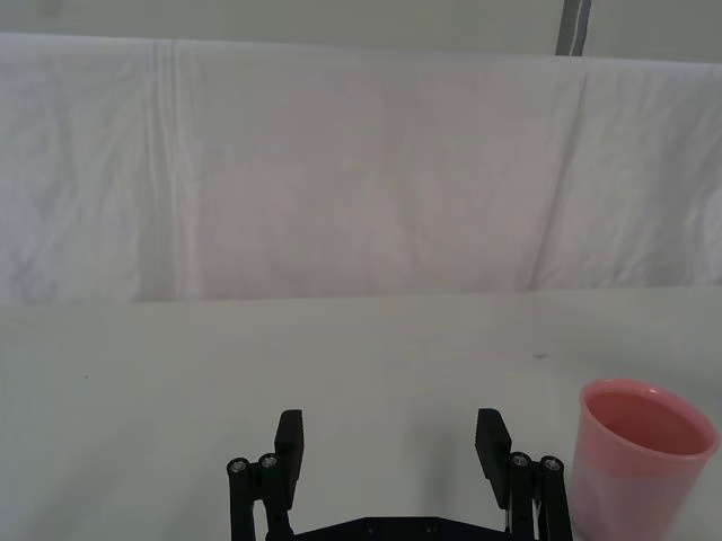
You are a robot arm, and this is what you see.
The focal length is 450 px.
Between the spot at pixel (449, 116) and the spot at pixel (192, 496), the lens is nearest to the spot at pixel (192, 496).
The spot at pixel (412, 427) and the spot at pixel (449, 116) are 0.371 m apart.
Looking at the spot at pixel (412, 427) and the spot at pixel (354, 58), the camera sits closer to the spot at pixel (412, 427).
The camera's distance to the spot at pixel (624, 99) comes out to 0.567 m.
